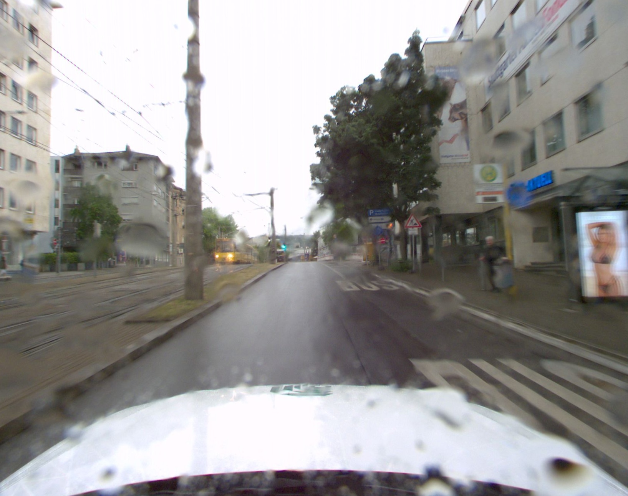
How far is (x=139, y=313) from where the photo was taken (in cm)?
778

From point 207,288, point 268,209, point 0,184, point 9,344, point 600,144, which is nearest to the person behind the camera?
point 9,344

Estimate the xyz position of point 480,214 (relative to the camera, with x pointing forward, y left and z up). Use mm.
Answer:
(23477, -10165, 2042)

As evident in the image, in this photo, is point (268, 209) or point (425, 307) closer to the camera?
point (425, 307)

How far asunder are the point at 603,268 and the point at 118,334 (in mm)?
9138

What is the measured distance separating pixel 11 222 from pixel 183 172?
2468 centimetres

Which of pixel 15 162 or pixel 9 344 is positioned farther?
pixel 15 162

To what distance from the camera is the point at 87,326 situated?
22.7 ft

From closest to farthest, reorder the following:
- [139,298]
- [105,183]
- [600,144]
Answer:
1. [139,298]
2. [600,144]
3. [105,183]

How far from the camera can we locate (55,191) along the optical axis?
2135 inches

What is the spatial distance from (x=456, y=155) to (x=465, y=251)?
6.94m

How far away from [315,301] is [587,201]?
631 centimetres

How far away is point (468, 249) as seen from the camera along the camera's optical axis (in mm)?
25982

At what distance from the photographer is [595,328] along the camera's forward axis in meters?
5.80

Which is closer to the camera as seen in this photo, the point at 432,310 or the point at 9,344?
the point at 9,344

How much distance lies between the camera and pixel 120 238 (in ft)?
157

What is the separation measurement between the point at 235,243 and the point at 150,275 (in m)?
27.0

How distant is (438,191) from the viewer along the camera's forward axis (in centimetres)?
2274

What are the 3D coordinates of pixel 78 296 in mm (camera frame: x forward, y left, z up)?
(11722, 7688, -1550)

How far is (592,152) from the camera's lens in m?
13.4

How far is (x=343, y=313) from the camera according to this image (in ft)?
26.8

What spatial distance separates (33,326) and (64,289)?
8645mm

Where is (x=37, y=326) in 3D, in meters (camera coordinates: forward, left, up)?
(7.00, 5.40, -1.50)
